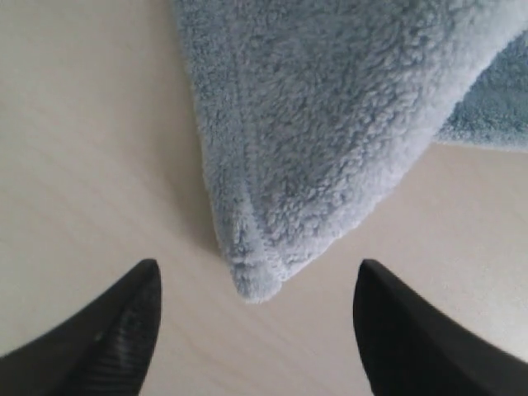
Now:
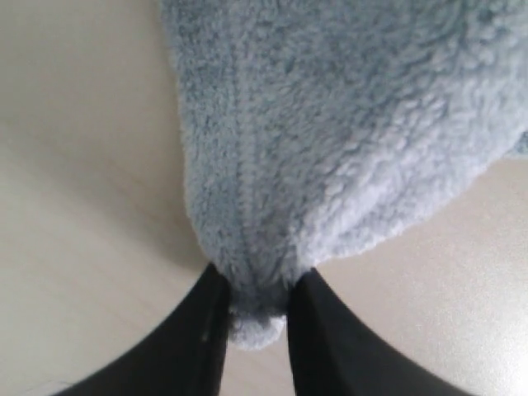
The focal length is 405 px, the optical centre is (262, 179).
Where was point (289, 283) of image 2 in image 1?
moved
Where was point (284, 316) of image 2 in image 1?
moved
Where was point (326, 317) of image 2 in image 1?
on the gripper
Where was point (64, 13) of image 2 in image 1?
[100, 32]
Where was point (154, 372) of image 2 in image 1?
on the gripper
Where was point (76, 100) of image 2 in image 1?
[105, 99]
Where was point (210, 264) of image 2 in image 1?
on the gripper
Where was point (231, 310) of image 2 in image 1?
moved
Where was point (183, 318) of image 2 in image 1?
on the gripper
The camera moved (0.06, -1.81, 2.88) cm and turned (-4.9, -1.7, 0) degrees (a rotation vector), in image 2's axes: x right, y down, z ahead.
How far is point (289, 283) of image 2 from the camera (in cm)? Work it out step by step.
In image 1: it moved, so can't triangulate
Depth ≈ 10.5 cm
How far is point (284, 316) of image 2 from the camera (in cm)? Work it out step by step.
In image 1: it moved, so can't triangulate
Depth ≈ 11.3 cm
